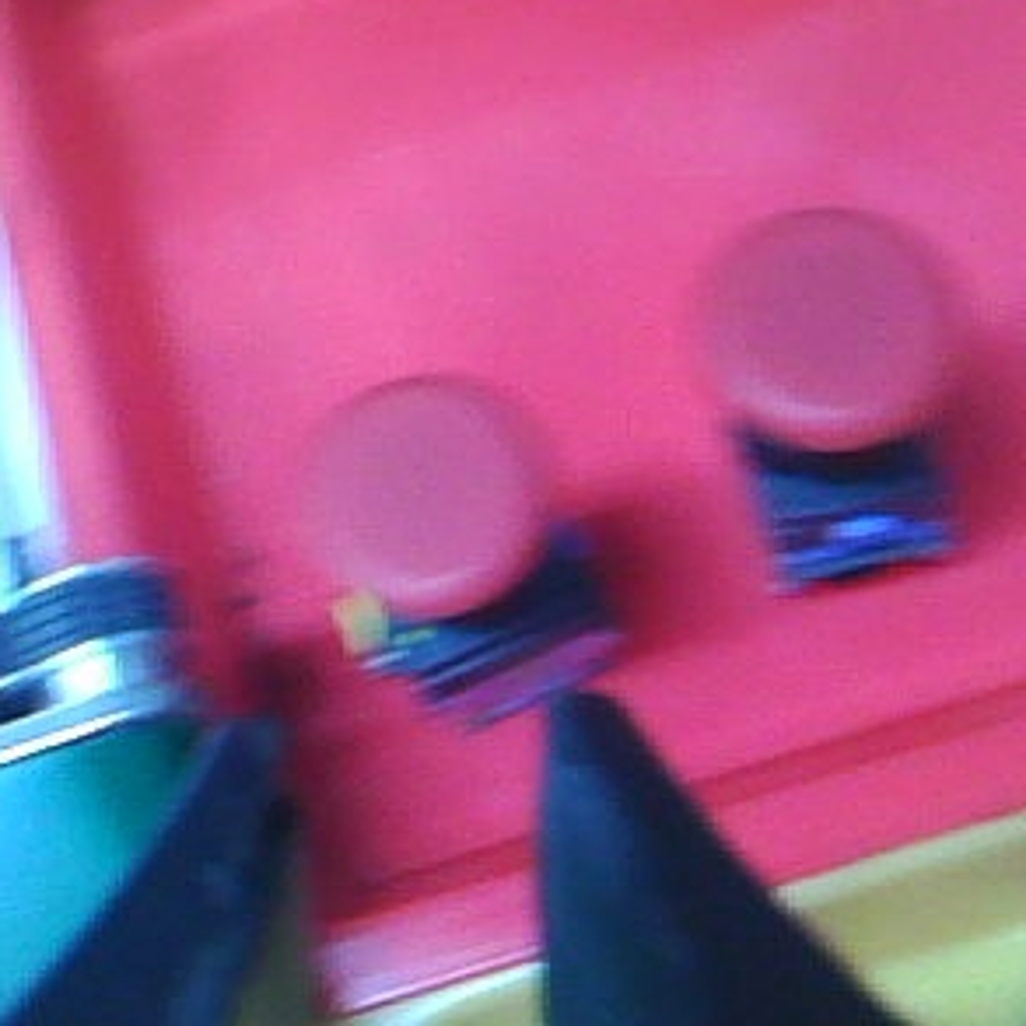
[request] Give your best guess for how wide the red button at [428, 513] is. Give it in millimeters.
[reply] 35mm
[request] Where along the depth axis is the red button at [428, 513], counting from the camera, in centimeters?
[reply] 24.9cm
